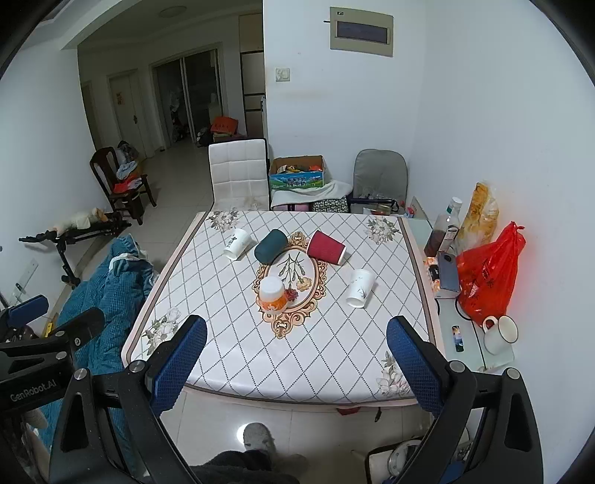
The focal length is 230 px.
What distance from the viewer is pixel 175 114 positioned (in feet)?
12.47

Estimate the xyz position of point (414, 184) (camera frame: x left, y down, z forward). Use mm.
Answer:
(-750, -428, 1260)

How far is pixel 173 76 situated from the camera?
3135mm

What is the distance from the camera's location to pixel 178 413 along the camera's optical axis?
3.229ft

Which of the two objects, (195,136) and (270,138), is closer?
(270,138)

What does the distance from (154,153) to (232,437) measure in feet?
16.58

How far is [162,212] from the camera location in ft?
7.88

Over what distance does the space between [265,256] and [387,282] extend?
40.3 cm

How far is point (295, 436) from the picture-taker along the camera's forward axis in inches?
36.92

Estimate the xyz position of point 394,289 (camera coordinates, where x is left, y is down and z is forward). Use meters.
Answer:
(-0.319, 0.117, 0.684)

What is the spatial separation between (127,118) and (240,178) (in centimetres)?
400.1

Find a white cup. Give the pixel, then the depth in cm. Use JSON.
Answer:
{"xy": [236, 243], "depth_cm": 75.7}

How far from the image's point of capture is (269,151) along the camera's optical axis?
1.39 metres

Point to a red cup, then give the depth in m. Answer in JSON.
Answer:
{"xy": [327, 247], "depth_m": 0.705}

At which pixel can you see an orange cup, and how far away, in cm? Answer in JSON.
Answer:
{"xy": [272, 294], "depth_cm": 58.1}

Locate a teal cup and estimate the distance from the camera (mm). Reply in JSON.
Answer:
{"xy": [270, 243], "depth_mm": 739}

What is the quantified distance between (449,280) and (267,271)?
1.859 ft

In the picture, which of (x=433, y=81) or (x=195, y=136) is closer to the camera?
(x=433, y=81)

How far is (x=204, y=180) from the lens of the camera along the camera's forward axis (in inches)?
112.99

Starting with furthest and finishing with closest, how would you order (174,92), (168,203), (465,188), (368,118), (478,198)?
(174,92) > (168,203) > (368,118) > (465,188) > (478,198)

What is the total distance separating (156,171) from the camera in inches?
128.02
